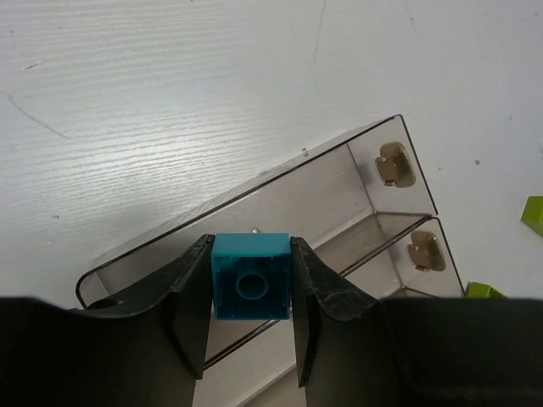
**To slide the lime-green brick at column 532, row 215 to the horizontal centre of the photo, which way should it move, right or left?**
left

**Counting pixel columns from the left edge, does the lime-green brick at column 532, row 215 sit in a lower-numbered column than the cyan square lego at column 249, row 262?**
no

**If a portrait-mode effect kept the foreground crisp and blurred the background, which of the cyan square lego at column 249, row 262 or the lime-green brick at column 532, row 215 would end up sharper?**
the cyan square lego

